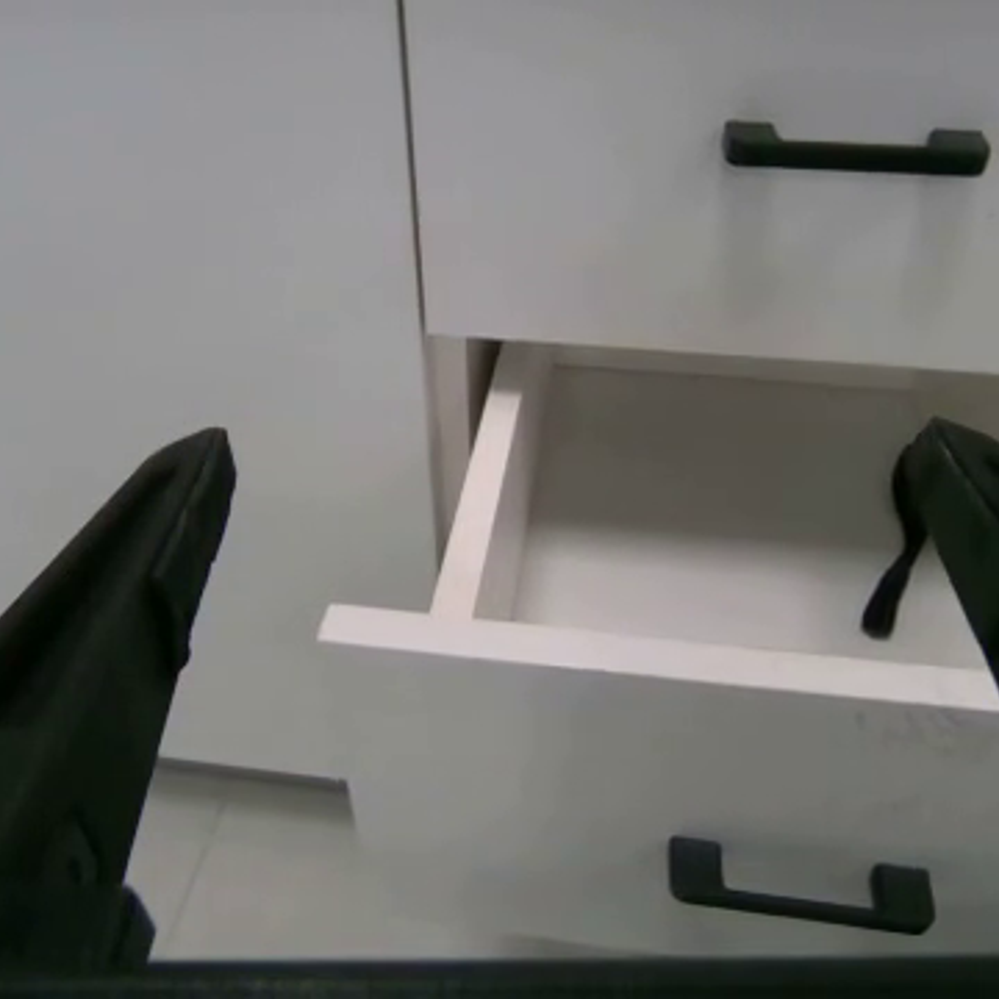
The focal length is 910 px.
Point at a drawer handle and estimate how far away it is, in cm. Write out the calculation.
Location: (955, 151)
Edge pixels: (722, 143), (988, 155)
Size in pixels = √((988 − 722)² + (155 − 143)²) = 266 px
Actual size ≈ 10.5 cm
Depth = focal length × actual size ÷ size in pixels = 910 × 10.5 ÷ 266 = 35.9 cm
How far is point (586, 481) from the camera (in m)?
0.624
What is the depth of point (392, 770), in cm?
33.9
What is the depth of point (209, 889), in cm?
75.8
